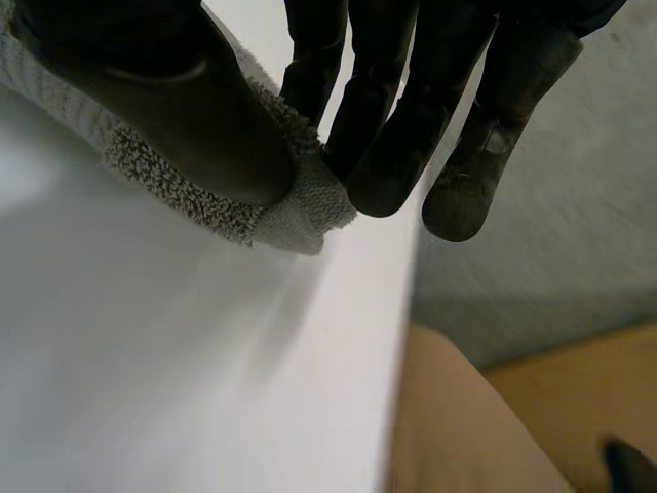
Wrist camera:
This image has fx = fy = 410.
[request] Can you estimate how far the surface at <219, 410> is from the surface at <249, 386> in centimetres? Roughly is fine.
[reply] 2 cm
[request] Tell me the distance from the viewpoint to the surface at <245, 326>. Use centimetres. Roughly is fine.
[reply] 21 cm
[request] Checking: how far is the surface at <219, 410> from my camera right now in centimetres? Roughly is fine.
[reply] 18 cm
[request] Would you say the surface at <142, 429> or the surface at <225, 401> is farther from the camera?
[reply] The surface at <225, 401>
